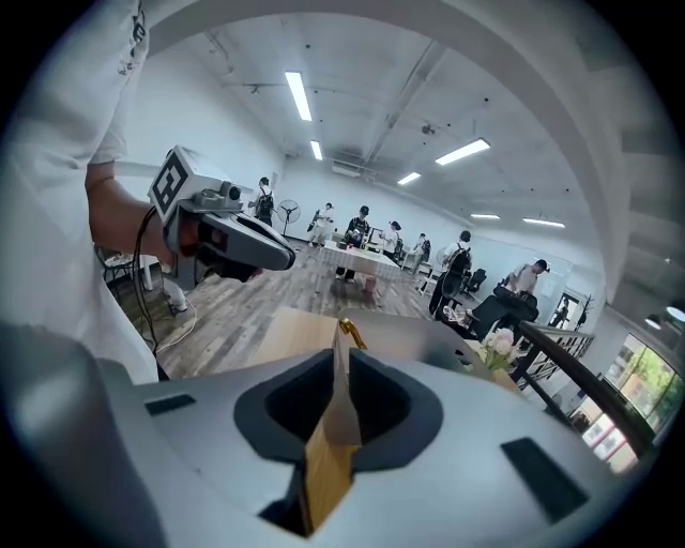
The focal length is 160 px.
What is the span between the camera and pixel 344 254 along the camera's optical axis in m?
2.33

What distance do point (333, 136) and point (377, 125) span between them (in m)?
1.32

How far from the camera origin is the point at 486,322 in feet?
5.01

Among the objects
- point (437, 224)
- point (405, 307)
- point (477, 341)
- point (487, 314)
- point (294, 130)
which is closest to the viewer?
point (477, 341)

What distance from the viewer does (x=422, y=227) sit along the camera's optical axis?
5.24 m

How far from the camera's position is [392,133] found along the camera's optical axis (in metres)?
2.89

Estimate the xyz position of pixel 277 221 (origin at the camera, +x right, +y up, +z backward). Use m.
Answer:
(-2.225, 1.780, -5.245)

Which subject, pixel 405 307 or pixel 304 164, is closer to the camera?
pixel 405 307

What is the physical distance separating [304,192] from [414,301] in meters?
4.74

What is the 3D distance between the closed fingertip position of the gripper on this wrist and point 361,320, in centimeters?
31.7

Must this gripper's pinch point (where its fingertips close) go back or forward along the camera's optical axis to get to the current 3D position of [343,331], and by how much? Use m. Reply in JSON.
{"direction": "forward", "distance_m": 0.225}

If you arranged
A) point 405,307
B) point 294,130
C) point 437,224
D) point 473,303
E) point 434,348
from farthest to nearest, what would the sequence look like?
point 437,224 > point 473,303 > point 294,130 > point 405,307 > point 434,348

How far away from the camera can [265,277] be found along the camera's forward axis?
2.55 meters

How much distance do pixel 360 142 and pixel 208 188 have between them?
15.664 ft

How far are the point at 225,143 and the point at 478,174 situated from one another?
582.1 centimetres

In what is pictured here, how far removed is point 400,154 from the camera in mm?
3681

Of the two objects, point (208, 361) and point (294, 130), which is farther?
point (294, 130)

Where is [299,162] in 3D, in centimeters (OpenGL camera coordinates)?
(-146.5, 377.6, -481.3)

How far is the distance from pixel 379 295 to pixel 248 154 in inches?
168.29

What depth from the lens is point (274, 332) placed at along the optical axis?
0.55 m

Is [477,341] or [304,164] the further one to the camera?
[304,164]

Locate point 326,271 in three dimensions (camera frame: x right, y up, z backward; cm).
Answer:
(-33.8, 2.2, -362.1)

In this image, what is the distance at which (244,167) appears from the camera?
9.777 ft

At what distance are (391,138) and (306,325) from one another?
14.482 ft

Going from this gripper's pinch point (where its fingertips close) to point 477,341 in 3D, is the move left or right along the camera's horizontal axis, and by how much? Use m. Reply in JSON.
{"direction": "right", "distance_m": 0.889}

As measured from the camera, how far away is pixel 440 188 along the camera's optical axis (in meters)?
4.85

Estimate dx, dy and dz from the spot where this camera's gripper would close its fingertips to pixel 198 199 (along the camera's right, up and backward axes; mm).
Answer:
(-143, 129, -21)
